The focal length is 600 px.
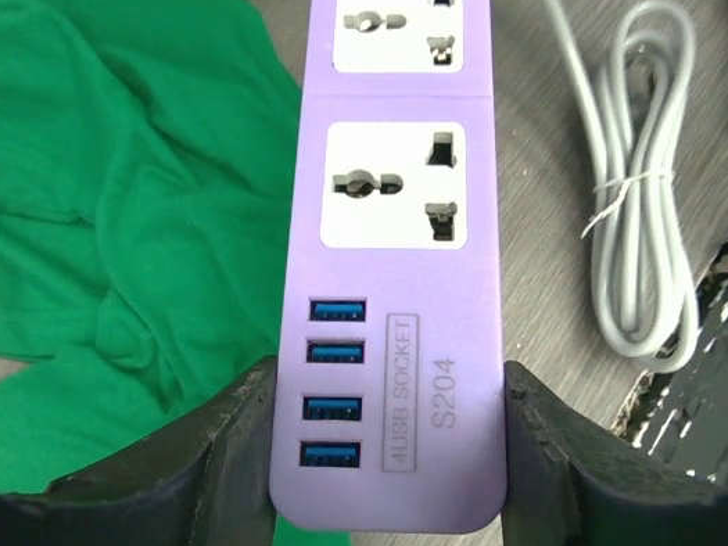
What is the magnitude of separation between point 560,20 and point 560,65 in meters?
0.024

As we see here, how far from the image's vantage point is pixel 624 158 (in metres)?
0.288

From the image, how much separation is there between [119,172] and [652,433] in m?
0.270

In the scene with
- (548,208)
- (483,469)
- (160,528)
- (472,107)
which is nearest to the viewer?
(160,528)

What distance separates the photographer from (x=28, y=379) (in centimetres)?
25.8

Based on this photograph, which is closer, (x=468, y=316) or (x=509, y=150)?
(x=468, y=316)

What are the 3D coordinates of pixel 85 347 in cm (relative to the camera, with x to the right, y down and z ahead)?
(-11.9, 3.2, 26.0)

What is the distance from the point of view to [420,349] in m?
0.128

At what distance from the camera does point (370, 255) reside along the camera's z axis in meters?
0.137

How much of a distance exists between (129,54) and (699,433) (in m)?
0.315

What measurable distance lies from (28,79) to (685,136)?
33.2cm

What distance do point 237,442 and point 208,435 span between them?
11 millimetres

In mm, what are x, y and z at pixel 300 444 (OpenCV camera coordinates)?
(-13, 36, 124)

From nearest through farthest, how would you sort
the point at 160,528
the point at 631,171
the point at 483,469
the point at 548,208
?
the point at 160,528
the point at 483,469
the point at 631,171
the point at 548,208

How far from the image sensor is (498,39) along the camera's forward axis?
0.337 meters

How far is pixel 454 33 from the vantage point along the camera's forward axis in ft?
0.514

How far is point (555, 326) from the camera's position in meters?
0.288

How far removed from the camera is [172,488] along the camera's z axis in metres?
0.075

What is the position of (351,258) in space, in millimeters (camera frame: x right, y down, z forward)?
(-3, -3, 137)

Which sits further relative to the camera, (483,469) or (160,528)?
(483,469)

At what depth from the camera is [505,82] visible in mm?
328

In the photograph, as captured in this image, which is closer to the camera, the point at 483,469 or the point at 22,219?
the point at 483,469

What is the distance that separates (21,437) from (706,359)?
1.035 ft
